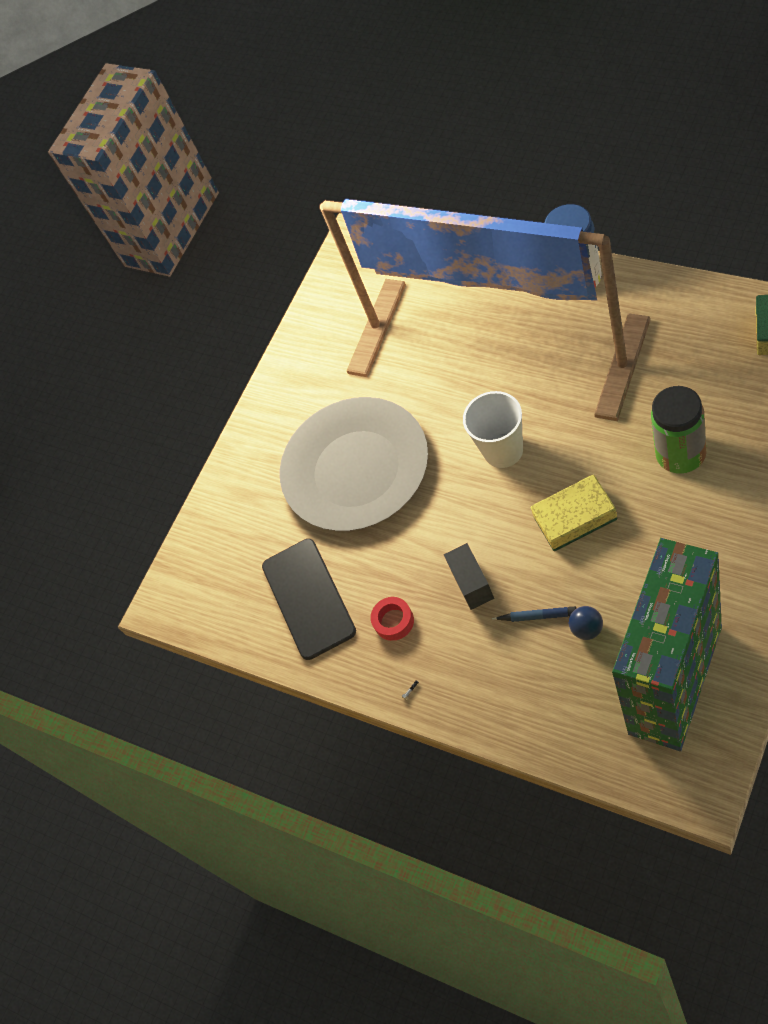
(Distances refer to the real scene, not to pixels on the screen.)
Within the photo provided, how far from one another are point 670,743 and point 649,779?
47 millimetres

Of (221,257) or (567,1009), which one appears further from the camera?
(221,257)

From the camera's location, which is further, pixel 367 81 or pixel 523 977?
pixel 367 81

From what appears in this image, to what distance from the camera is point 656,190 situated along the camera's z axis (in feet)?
9.31

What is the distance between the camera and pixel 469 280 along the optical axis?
157.3cm

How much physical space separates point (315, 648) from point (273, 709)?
3.102ft

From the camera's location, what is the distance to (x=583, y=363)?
5.481 feet

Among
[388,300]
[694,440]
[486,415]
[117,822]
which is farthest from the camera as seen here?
[117,822]

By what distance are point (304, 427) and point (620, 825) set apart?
38.42 inches

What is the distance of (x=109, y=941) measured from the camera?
2.34m

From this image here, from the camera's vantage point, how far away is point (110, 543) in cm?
275.5

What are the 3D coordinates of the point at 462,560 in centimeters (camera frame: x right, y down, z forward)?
(9.5, 5.9, 153.0)

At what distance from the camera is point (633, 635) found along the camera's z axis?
1.27 meters

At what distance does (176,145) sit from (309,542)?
1651 millimetres

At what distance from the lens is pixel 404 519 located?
1.63 metres

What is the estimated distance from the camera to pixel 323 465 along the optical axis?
5.552 ft

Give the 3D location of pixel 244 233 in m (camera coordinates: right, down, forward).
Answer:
(-0.340, -0.679, 3.088)
